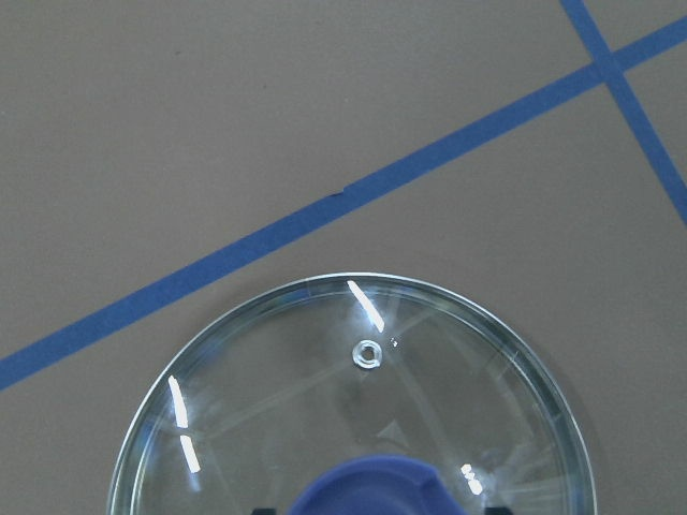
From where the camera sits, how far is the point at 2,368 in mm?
182

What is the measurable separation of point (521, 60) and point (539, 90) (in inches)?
0.60

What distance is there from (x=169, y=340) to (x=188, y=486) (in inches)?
2.14

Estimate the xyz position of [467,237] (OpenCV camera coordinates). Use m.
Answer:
(0.051, -0.009, 0.207)

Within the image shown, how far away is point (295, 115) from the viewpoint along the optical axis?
0.666 ft

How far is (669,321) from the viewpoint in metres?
0.214

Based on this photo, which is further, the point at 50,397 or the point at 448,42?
the point at 448,42

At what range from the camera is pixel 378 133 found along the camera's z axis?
0.206 meters

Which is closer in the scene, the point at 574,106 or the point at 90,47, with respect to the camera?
the point at 90,47

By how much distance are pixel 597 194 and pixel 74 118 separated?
0.711 ft

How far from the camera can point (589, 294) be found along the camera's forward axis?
0.691ft

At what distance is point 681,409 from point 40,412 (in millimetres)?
256

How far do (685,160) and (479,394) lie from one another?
0.141 meters

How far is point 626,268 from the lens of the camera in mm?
214

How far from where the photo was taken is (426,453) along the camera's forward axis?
0.639ft

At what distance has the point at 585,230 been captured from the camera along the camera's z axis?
21.3cm

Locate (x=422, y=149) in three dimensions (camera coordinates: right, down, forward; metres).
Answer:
(0.033, -0.046, 0.208)

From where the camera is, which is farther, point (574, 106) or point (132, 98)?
point (574, 106)

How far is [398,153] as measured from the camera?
0.677 feet

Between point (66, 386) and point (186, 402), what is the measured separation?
0.044 meters

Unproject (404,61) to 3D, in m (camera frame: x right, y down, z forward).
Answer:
(0.026, -0.084, 0.210)
